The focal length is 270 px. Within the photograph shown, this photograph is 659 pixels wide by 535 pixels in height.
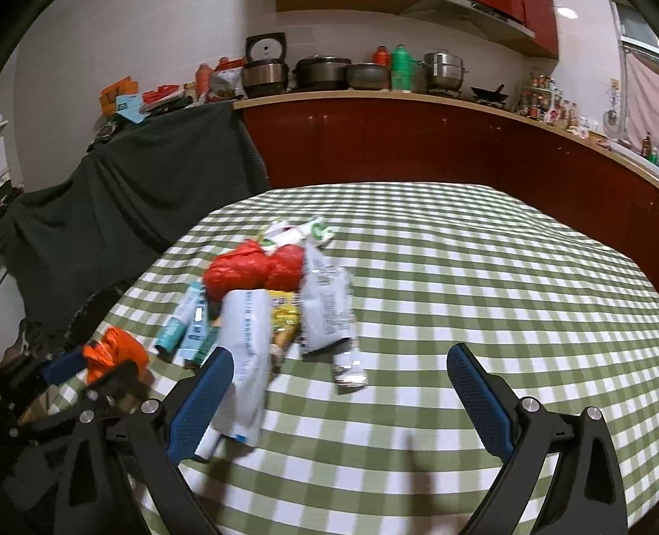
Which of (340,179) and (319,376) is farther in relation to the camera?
(340,179)

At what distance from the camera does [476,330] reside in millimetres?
189

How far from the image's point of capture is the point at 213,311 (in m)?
0.219

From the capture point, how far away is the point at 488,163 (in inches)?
53.57

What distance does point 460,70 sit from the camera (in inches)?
47.08

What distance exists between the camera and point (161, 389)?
0.155 m

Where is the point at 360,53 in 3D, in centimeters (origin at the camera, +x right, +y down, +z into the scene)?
(19.3, -144.6, 135.0)

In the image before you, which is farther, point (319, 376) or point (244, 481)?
point (319, 376)

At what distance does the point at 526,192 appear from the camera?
57.52 inches

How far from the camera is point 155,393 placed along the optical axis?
5.96 inches

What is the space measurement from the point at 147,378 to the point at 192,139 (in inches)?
50.48

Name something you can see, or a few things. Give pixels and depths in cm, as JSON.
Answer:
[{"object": "green checked tablecloth", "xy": [465, 288], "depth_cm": 23.1}, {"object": "tabletop", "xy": [465, 267], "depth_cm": 25.7}, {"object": "long white packet", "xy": [245, 362], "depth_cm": 13.4}, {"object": "red plastic bag", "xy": [249, 269], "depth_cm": 20.9}]

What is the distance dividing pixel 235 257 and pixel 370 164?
126.4cm

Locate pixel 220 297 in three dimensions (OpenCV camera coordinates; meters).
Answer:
(-0.090, 0.024, 0.204)

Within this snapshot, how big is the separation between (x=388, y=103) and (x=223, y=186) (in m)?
0.933

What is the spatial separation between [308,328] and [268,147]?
48.34 inches

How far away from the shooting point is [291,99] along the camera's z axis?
3.498 feet

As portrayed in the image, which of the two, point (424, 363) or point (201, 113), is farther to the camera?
point (201, 113)
